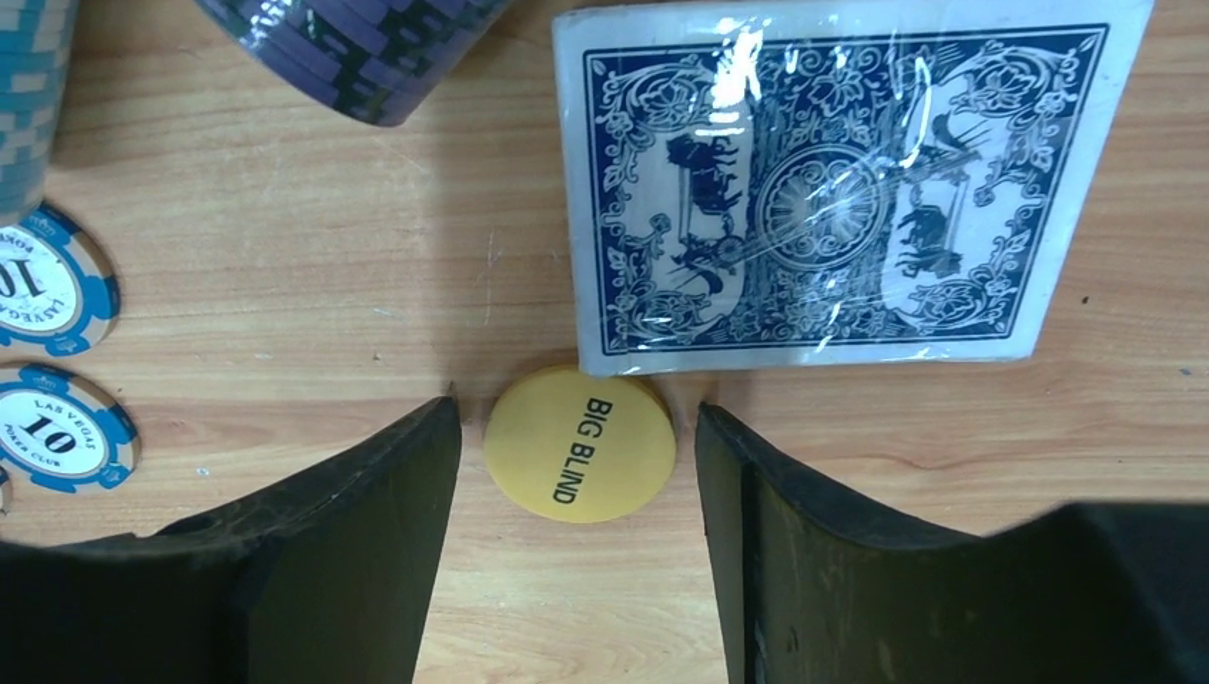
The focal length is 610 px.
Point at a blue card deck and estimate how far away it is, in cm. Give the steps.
Pixel: (843, 187)
Edge pixels: (566, 192), (1093, 172)
Span in pixels = √((1093 − 566)² + (192 − 172)²) = 527 px
True span ≈ 8.9 cm
Distance from the camera = focal length × true span / span in pixels = 610 × 8.9 / 527 = 10.3 cm
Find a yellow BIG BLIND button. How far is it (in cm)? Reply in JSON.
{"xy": [580, 443], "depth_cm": 15.1}
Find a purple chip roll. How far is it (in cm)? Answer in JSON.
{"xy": [357, 49], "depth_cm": 7.9}
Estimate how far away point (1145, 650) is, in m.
0.030
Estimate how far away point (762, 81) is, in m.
0.096
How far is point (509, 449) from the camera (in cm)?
15.3
